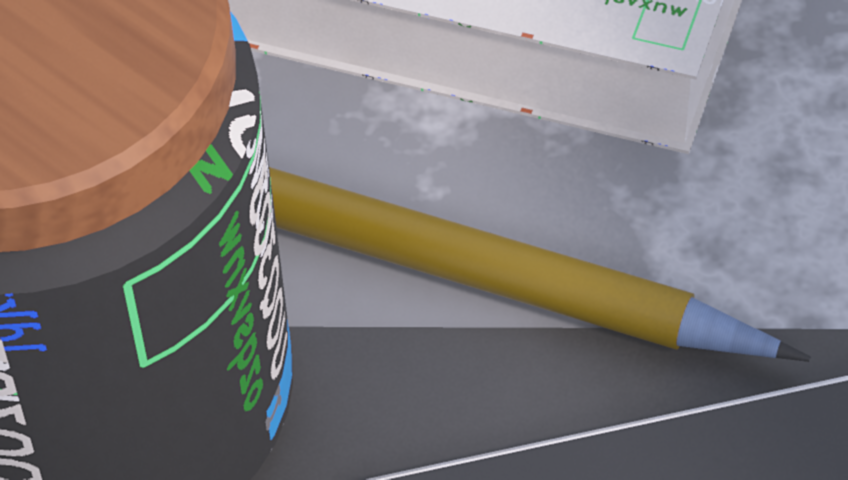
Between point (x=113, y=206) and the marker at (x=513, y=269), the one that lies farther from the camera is the marker at (x=513, y=269).
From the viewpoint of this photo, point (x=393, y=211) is 49.5 centimeters away.
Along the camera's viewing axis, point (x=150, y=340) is 40.7 centimeters out.
